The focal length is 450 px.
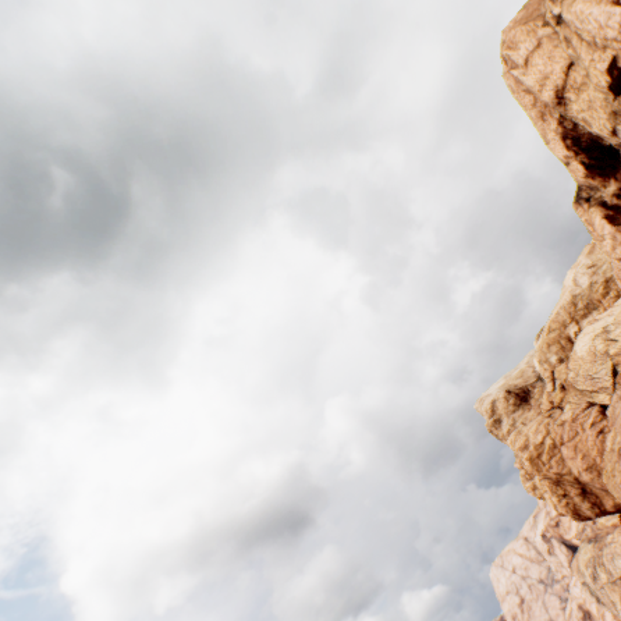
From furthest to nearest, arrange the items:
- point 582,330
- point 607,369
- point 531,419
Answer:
point 531,419 → point 582,330 → point 607,369

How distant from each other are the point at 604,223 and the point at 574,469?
48.8 m

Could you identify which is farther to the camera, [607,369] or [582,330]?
[582,330]

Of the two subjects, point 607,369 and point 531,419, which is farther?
point 531,419

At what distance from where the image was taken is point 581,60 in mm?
13598

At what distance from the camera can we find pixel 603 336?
5558cm

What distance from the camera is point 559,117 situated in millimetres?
16895

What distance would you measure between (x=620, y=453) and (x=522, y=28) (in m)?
19.6

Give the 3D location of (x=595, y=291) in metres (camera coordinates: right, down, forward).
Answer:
(38.47, -2.10, 58.81)

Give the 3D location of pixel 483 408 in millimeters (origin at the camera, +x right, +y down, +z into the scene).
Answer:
(30449, 16796, 73719)

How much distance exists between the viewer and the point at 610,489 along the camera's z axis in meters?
29.4

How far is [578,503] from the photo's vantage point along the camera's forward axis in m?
55.5

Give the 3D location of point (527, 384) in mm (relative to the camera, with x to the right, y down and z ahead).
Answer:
(35462, 12110, 69699)

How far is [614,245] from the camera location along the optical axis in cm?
1682

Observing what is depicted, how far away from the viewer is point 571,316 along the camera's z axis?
60.9m

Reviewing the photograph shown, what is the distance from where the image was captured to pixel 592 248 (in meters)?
61.8

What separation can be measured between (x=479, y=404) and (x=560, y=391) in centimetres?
1899

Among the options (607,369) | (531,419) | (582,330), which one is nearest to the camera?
(607,369)

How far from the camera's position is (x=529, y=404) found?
2671 inches

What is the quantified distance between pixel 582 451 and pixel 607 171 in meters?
47.4

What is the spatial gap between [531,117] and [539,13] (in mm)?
3497

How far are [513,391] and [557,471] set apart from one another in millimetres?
16216
